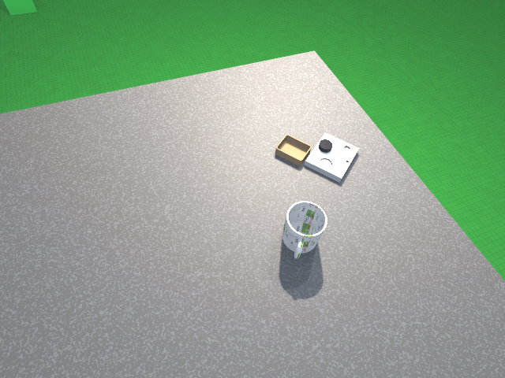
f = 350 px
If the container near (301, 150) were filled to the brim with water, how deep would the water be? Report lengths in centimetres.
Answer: 1.8
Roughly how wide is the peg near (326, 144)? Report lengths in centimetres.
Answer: 3.3
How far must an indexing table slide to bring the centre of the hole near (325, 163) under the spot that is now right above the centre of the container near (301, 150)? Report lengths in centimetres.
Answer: 8.7
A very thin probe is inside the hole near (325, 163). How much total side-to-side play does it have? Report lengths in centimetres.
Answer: 3.1
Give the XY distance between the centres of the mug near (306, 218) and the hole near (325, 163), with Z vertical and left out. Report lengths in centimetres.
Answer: 20.7
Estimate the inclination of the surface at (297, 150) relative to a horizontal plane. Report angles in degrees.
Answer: 1
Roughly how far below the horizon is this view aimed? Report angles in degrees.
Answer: 55
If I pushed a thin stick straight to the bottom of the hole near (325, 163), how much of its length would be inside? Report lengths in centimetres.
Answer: 0.5
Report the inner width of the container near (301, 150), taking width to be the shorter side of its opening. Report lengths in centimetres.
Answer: 5.3
